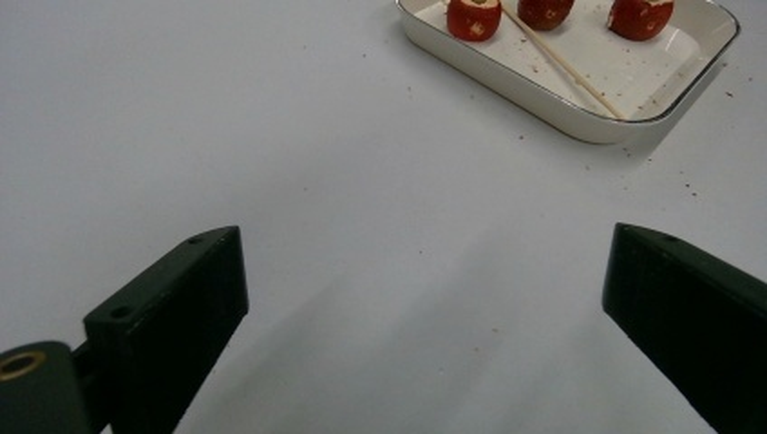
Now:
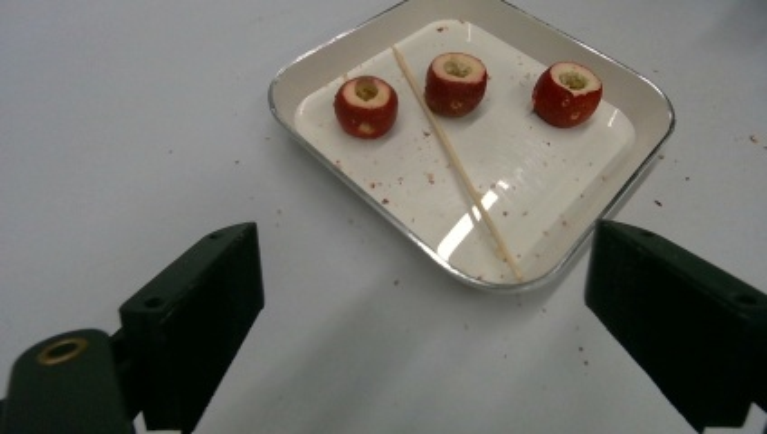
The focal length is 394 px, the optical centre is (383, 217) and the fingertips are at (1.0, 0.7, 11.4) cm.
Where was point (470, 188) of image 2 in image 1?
[572, 71]
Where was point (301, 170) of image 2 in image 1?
[421, 62]
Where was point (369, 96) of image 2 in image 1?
[477, 5]
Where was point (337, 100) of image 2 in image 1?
[450, 7]
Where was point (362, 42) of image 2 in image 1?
out of view
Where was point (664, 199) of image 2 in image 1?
[734, 92]
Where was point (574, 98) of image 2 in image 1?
[651, 8]
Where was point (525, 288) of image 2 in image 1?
[636, 124]
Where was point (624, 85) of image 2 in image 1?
[688, 7]
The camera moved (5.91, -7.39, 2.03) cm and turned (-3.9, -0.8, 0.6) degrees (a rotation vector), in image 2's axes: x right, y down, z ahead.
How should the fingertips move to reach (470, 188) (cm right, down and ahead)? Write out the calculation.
Same point in image 1: (572, 71)
Lens distortion: small
Corrected for the turn = (572, 71) rotated by (3.9, 0.8, -0.6) degrees = (583, 36)
Parallax in y = 36 - 188 = -152 px
Pixels from centre = 36 - 217 = -181 px
Depth = (focal length * move down - pixels from centre * move ahead) / parallax = (394 * (-7.39) - (-181) * 2.03) / (-152) = (-2911.66 - (-367.43)) / (-152) = -2544.23 / (-152) = 16.7 cm
Right of the camera = (x - centre x) * depth / focal length = (470 - 383) * 16.7 / 394 = 3.7 cm
Down from the camera = (y - centre y) * depth / focal length = (188 - 217) * 16.7 / 394 = -1.2 cm
From the fingertips = (right, down, depth) - fingertips = (3.7, -1.2, 16.7) - (1.0, 0.7, 11.4) = (2.7, -1.9, 5.3) cm
Between the fingers? no
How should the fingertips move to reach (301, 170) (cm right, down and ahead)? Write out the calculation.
Same point in image 1: (421, 62)
Lens distortion: small
Corrected for the turn = (421, 62) rotated by (3.9, 0.8, -0.6) degrees = (426, 29)
Parallax in y = 29 - 170 = -141 px
Pixels from centre = 29 - 217 = -188 px
Depth = (focal length * move down - pixels from centre * move ahead) / parallax = (394 * (-7.39) - (-188) * 2.03) / (-141) = (-2911.66 - (-381.64)) / (-141) = -2530.02 / (-141) = 17.9 cm
Right of the camera = (x - centre x) * depth / focal length = (301 - 383) * 17.9 / 394 = -3.7 cm
Down from the camera = (y - centre y) * depth / focal length = (170 - 217) * 17.9 / 394 = -2.1 cm
From the fingertips = (right, down, depth) - fingertips = (-3.7, -2.1, 17.9) - (1.0, 0.7, 11.4) = (-4.7, -2.8, 6.5) cm
Between the fingers? no
